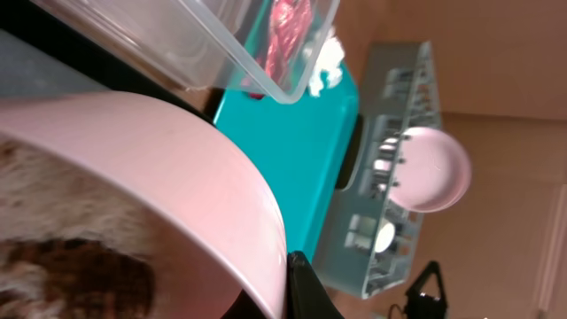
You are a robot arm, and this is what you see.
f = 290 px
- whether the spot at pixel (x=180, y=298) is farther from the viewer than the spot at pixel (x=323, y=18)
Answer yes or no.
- No.
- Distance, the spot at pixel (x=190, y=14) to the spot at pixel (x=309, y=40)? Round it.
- Going straight from the spot at pixel (x=190, y=14) to the spot at pixel (x=309, y=40) covers 4 in.
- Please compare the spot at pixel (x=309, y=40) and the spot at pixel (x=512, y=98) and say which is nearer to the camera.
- Between the spot at pixel (x=309, y=40) and the spot at pixel (x=512, y=98), the one that comes first in depth is the spot at pixel (x=309, y=40).
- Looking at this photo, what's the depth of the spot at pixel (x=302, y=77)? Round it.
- From where the picture was taken, the spot at pixel (x=302, y=77) is about 8 in away.
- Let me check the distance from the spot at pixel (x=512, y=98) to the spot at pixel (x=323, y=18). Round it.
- distance from the spot at pixel (x=512, y=98) to the spot at pixel (x=323, y=18) is roughly 35 in
